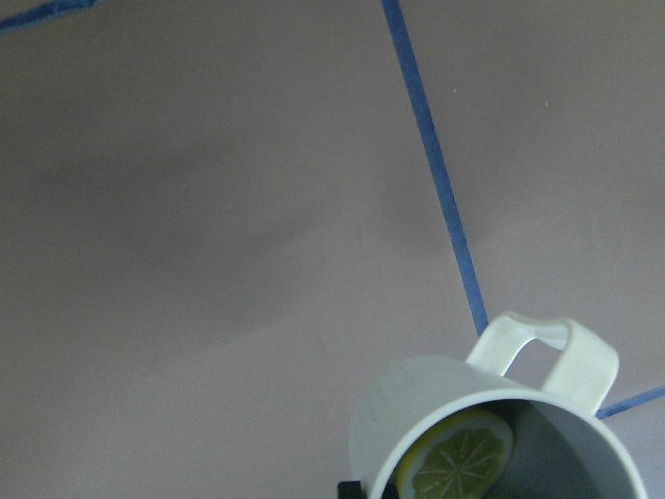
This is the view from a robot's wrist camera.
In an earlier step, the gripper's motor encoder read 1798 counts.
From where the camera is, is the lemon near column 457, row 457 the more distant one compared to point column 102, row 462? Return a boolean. false
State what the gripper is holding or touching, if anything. Small dark tips at the bottom edge, likely the gripper's, are at the rim of the white mug, but whether they are gripping it is unclear.
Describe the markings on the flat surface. The surface is marked with straight blue lines that look like strips of tape.
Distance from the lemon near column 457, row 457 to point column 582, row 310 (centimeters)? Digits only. 21
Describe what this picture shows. A white mug with a cut yellow lemon inside lies tipped at the bottom right of a greyish surface crossed by blue lines.
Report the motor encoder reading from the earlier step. The gripper's motor encoder read 1798 counts.
